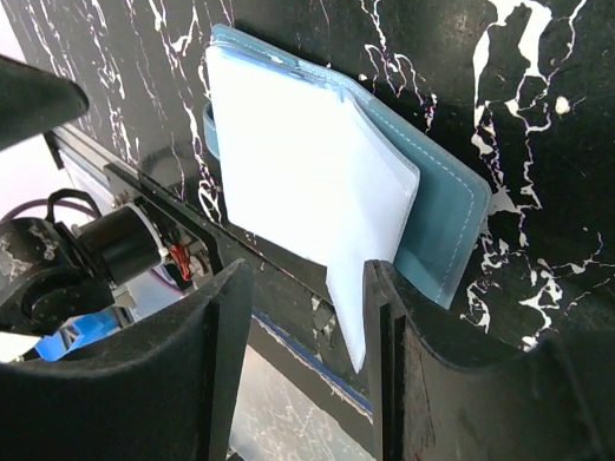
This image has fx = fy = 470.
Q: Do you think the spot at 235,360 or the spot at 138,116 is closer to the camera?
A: The spot at 235,360.
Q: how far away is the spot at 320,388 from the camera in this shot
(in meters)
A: Approximately 0.336 m.
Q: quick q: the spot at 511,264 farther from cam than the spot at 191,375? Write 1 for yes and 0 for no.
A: 1
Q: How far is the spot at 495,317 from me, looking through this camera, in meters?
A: Approximately 0.175 m.
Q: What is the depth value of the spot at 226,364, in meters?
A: Approximately 0.113 m.
